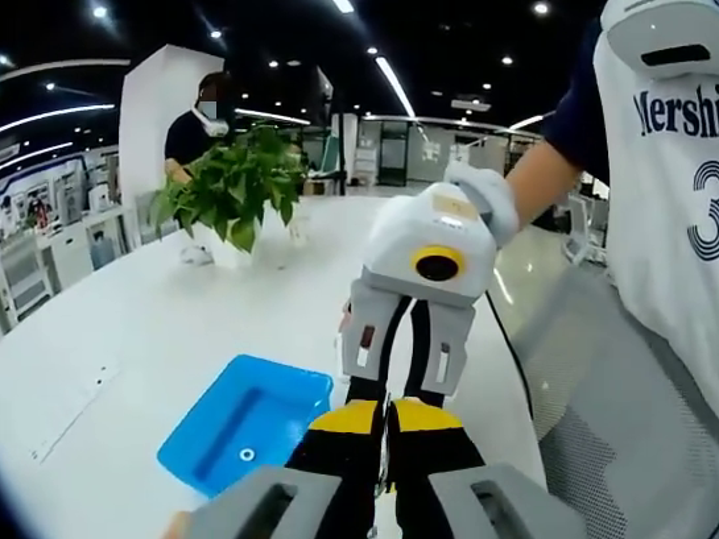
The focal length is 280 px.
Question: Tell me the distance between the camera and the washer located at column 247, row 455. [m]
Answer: Roughly 0.220 m

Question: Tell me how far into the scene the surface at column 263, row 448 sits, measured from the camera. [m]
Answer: Roughly 0.231 m

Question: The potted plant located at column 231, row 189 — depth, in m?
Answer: Roughly 0.501 m

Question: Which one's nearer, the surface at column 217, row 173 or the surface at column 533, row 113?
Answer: The surface at column 217, row 173

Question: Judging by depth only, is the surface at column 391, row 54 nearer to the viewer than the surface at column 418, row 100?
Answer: Yes

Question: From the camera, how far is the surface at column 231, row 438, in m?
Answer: Roughly 0.237 m

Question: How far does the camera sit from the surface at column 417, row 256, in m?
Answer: Roughly 0.148 m

